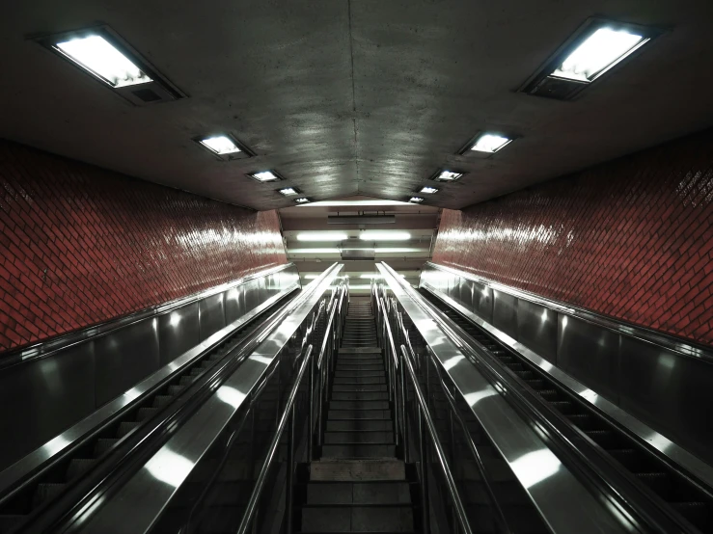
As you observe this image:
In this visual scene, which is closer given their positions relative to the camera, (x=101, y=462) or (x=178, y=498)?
(x=178, y=498)

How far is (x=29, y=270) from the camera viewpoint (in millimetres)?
3371

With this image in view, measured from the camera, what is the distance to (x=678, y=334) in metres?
3.25

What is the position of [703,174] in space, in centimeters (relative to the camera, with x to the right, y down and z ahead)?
(254, -67, 319)

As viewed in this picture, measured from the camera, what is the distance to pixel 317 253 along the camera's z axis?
667 inches

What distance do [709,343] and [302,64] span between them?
10.7 ft

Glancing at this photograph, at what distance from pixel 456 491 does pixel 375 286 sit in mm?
8973

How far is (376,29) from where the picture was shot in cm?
232

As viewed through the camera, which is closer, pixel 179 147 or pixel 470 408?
pixel 470 408

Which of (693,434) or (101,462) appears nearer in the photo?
(101,462)

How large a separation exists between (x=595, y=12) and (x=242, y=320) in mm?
5696

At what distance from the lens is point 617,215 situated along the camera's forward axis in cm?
421

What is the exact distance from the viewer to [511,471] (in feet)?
3.68

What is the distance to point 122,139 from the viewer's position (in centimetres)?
361

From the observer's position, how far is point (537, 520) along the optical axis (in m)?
0.96

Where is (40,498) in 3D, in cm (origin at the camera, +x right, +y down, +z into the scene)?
(-146, 107, 201)

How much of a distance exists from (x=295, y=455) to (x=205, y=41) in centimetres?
261

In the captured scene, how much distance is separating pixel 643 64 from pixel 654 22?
0.41m

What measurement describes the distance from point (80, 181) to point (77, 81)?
190cm

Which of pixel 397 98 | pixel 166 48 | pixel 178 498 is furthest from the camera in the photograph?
pixel 397 98

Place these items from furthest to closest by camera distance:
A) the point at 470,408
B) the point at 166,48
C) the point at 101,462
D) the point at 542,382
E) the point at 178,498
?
the point at 542,382
the point at 166,48
the point at 470,408
the point at 101,462
the point at 178,498

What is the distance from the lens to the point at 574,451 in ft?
4.00

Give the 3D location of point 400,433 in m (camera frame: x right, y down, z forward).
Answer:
(0.40, 1.52, 3.96)
